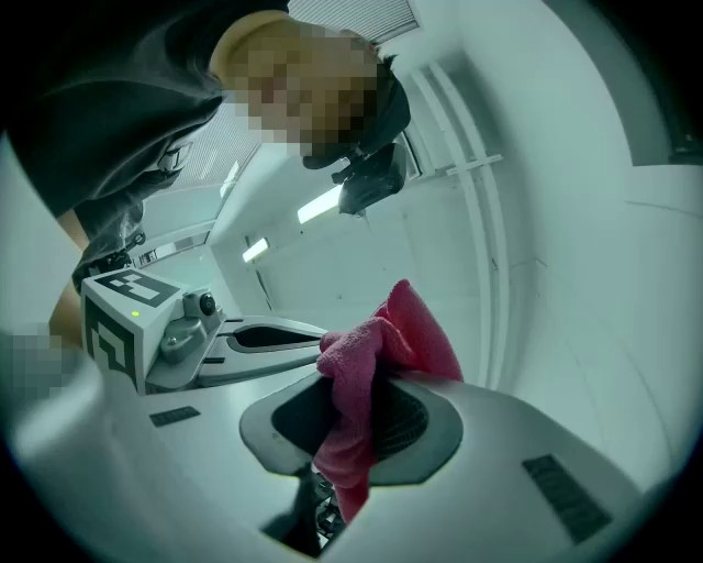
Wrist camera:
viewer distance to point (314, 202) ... 1.678 m
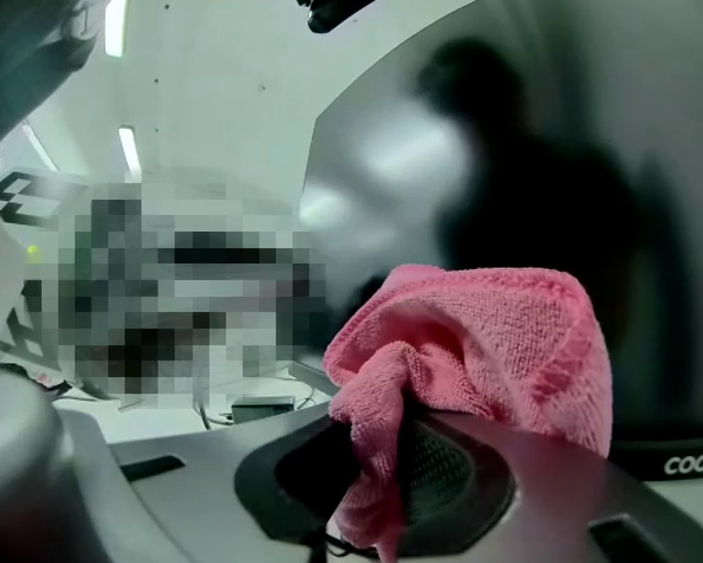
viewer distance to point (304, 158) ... 3.005 m
